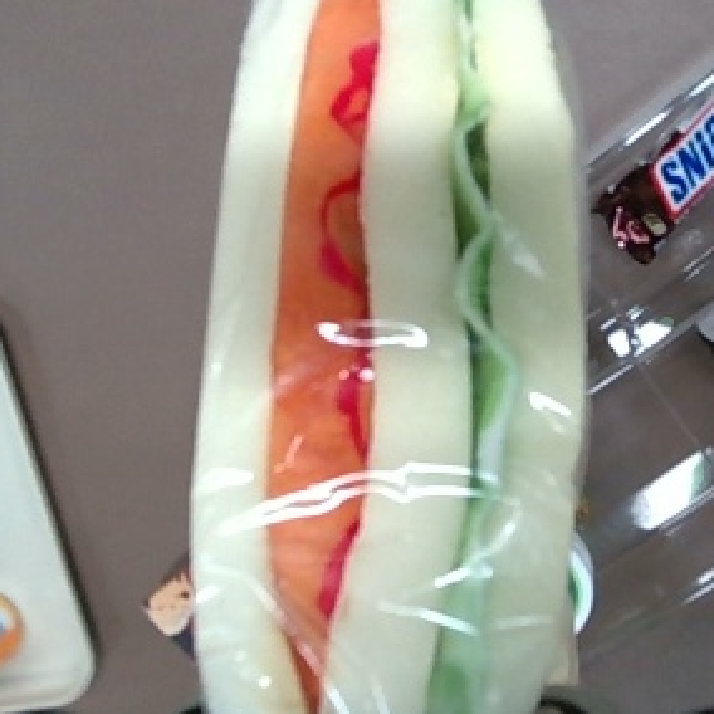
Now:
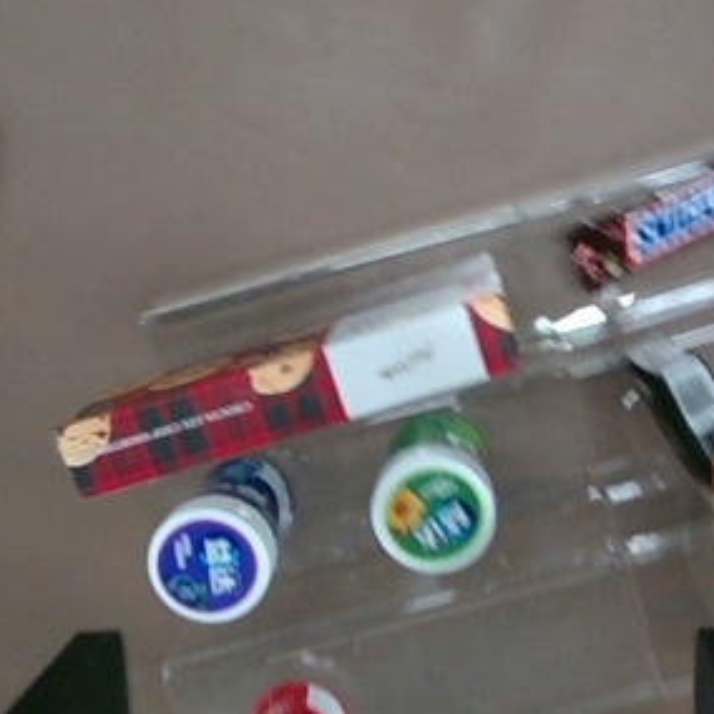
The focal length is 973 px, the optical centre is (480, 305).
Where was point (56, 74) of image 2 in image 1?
[41, 239]
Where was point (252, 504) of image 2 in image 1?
hidden
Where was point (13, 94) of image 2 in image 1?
[12, 274]
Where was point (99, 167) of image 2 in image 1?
[115, 313]
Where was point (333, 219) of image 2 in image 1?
hidden
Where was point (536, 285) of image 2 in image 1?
[588, 270]
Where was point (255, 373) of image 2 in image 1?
hidden
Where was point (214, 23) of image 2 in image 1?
[163, 129]
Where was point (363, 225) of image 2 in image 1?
hidden
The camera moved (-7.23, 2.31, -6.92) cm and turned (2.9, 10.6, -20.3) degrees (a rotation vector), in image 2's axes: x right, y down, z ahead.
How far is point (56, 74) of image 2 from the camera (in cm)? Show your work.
In image 1: (41, 239)
Lens distortion: small
Corrected for the turn = (41, 239) rotated by (-2.9, -10.6, 20.3) degrees = (-142, 87)
Disparity in x = -142 - 56 = -198 px
Pixels from centre = -142 - 480 = -622 px
Depth = (focal length * move right - pixels from centre * move ahead) / disparity = (973 * (-7.23) - (-622) * (-6.92)) / (-198) = (-7034.79 - 4304.24) / (-198) = -11339.03 / (-198) = 57.3 cm
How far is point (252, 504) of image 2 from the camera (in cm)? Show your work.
In image 1: hidden, so can't triangulate
Depth by eye ≈ 45.9 cm
